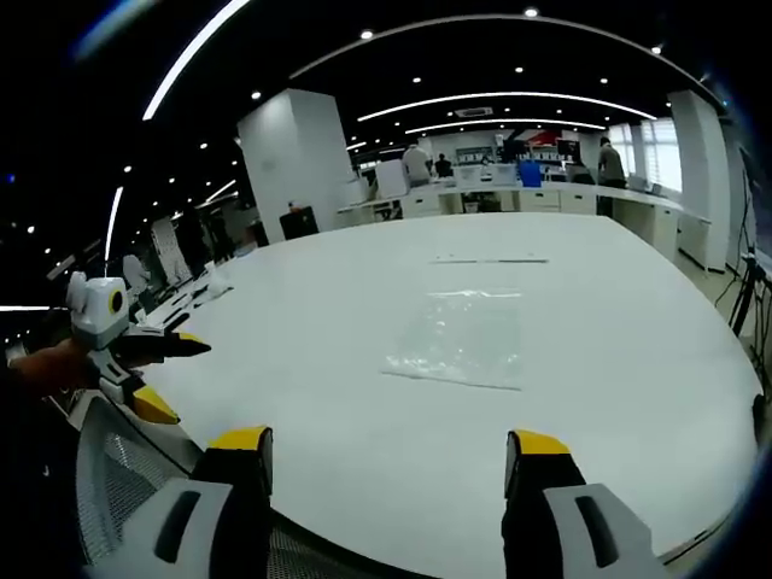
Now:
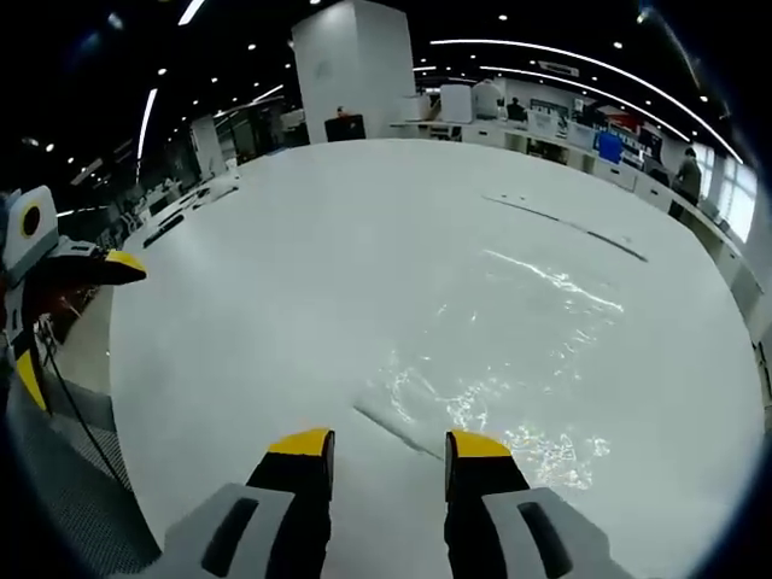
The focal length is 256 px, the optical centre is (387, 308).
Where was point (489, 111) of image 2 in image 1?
[420, 176]
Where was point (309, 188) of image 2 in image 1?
[299, 281]
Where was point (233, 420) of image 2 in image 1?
[314, 404]
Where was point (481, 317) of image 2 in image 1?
[432, 325]
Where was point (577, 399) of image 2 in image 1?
[493, 343]
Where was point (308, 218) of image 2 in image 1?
[311, 302]
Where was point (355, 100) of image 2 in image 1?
[303, 192]
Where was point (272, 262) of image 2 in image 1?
[300, 330]
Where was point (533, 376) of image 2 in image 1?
[465, 341]
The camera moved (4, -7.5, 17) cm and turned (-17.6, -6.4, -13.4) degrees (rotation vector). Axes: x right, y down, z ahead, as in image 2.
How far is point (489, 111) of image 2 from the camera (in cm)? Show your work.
In image 1: (420, 176)
Lens distortion: too large to triangulate
Depth: about 232.0 cm
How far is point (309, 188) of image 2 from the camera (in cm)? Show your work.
In image 1: (299, 281)
Lens distortion: too large to triangulate
Depth: about 48.8 cm
